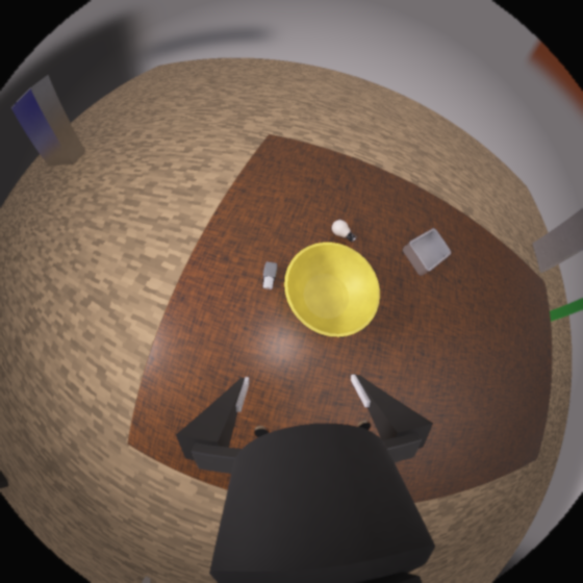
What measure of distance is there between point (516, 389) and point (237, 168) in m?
1.655

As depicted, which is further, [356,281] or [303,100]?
[303,100]

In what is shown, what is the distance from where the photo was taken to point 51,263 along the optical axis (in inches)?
33.72

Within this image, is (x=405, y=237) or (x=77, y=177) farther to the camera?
(x=77, y=177)

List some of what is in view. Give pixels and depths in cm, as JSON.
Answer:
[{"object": "tray", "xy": [427, 251], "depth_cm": 36.0}, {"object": "plug", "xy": [270, 275], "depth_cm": 29.5}, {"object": "bowl", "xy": [332, 289], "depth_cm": 30.9}, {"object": "bulb", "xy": [343, 230], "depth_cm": 32.5}]

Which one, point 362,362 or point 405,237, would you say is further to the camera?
point 405,237

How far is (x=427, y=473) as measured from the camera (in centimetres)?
22.9

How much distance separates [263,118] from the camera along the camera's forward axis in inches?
58.42

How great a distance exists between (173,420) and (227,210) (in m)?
0.327

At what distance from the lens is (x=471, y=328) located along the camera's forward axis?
324mm

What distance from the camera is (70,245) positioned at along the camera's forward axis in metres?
0.920

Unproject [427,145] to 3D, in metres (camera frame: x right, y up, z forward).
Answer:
(1.533, 1.650, 1.756)

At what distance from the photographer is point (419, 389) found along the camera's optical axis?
278 mm

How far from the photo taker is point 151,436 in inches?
8.36

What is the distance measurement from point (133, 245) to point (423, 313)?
4.290 ft

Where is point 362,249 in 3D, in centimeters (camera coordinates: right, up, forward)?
(11.7, 6.9, 34.3)

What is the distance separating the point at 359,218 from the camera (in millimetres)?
365

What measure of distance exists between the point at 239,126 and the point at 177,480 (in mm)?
2341
